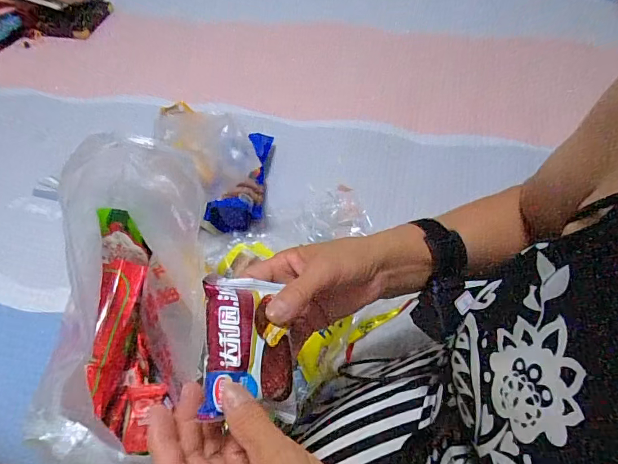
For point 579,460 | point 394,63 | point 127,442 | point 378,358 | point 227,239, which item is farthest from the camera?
point 394,63

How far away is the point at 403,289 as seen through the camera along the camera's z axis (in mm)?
372

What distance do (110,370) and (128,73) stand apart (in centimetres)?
101.3

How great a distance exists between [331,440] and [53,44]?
122.7 centimetres

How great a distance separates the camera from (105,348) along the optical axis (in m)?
0.502

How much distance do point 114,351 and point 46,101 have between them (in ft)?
2.252

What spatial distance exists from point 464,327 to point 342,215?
387 mm

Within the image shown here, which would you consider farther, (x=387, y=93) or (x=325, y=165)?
(x=387, y=93)

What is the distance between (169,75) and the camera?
1260mm

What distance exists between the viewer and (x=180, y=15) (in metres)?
1.394

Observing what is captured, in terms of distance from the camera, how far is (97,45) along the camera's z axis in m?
1.134

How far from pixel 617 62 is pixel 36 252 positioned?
66.73 inches

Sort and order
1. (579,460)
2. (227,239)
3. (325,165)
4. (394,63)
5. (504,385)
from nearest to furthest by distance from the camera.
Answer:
(579,460) → (504,385) → (227,239) → (325,165) → (394,63)

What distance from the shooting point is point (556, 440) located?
0.759 ft

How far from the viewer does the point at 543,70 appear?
132.0cm

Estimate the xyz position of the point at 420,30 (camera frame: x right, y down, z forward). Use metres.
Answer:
(0.318, -0.574, 1.162)

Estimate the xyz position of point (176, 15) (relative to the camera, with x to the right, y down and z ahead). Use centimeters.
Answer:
(-45.4, -74.3, 139.7)

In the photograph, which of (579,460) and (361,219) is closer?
(579,460)

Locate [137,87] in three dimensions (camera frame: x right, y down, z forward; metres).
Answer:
(-0.532, -0.447, 1.261)

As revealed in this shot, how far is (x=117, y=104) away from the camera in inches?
34.81

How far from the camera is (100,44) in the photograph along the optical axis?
1136mm

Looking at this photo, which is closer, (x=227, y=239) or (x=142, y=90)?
(x=227, y=239)

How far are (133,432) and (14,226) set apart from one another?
18.29 inches
